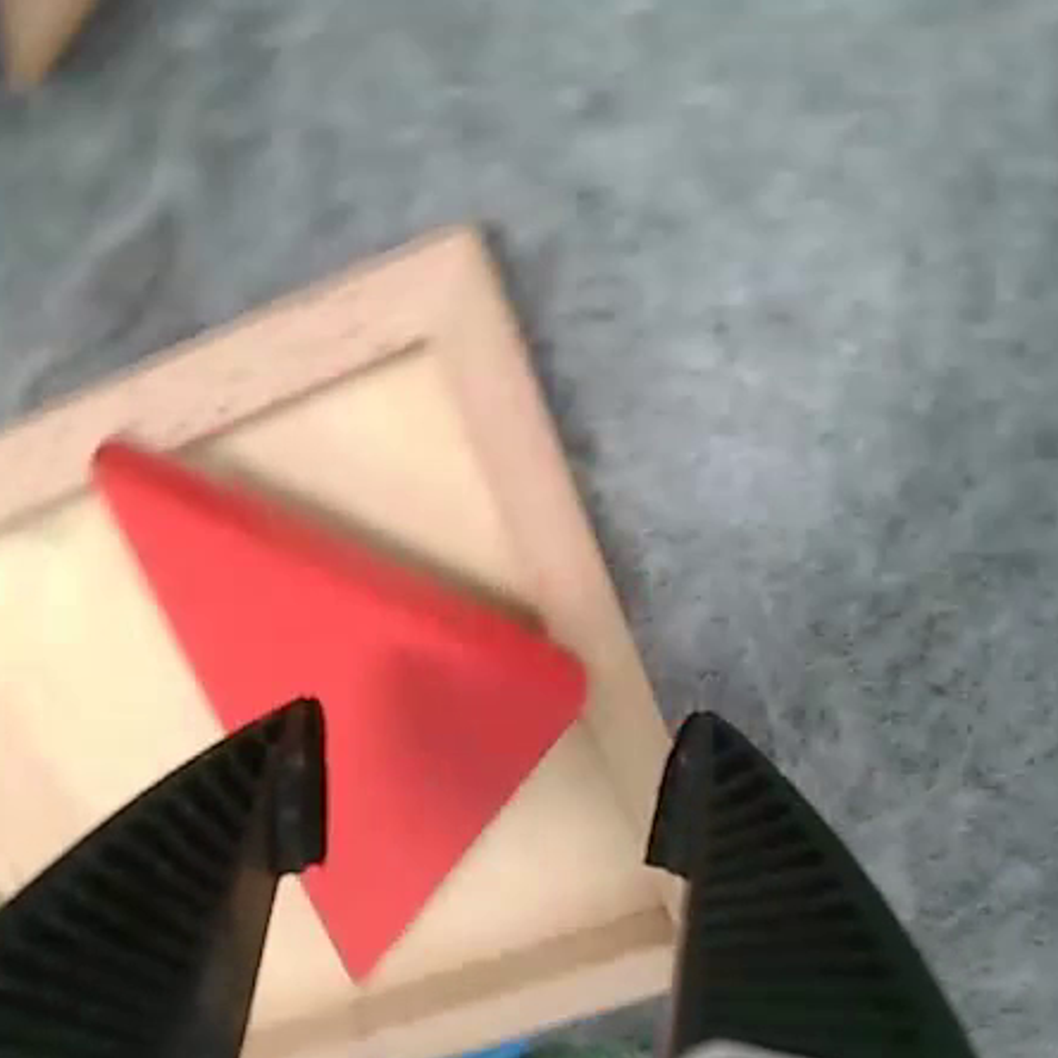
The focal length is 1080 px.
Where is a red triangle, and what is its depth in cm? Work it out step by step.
Position in the image: (339, 689)
Endpoints: (219, 719), (465, 592)
Size in the image = √((465 - 219)² + (719 - 592)²) = 277 px
Real size ≈ 4.0 cm
Depth = focal length × real size / size in the image = 1080 × 4.0 / 277 = 15.6 cm
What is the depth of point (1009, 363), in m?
0.143
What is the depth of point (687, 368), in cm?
14.4
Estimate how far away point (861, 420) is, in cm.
14.7
